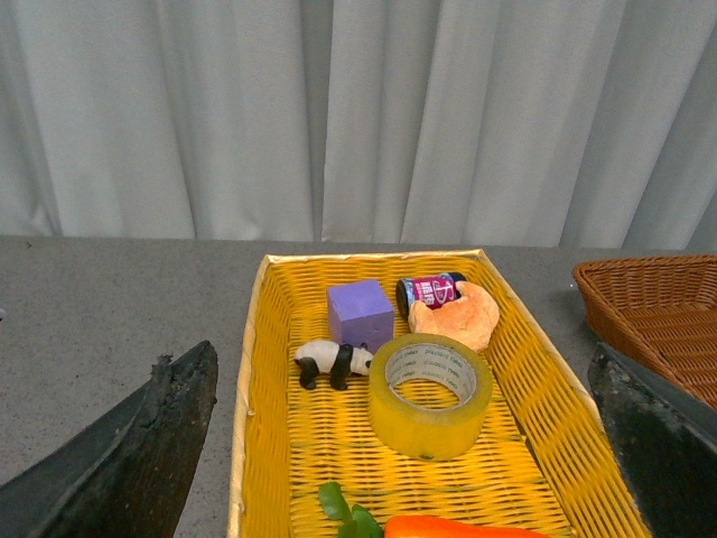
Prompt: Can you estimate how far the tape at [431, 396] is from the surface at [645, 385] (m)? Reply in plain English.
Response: The Euclidean distance from the surface at [645, 385] to the tape at [431, 396] measures 0.38 m.

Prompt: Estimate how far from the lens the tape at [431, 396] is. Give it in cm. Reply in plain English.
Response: In camera coordinates, the tape at [431, 396] has a depth of 44 cm.

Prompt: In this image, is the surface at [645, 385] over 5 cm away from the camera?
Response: Yes

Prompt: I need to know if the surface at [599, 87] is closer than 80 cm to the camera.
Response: Yes

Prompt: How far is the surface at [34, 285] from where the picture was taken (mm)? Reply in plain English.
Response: Looking through the camera, the surface at [34, 285] is about 574 mm away.

